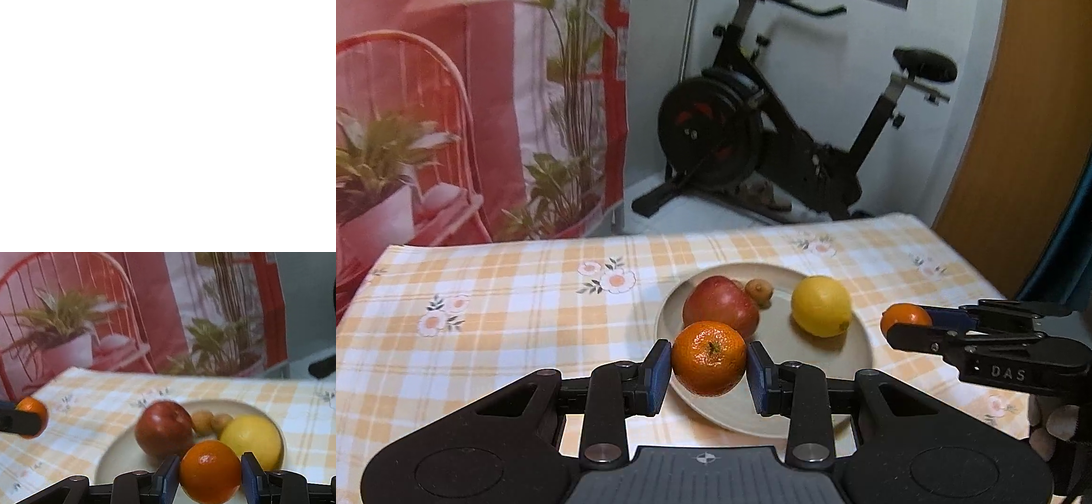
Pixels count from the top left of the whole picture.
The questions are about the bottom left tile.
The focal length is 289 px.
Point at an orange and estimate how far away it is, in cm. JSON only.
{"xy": [210, 472], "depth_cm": 13.0}
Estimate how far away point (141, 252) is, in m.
0.69
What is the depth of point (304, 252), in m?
1.24
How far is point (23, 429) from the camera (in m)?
0.18
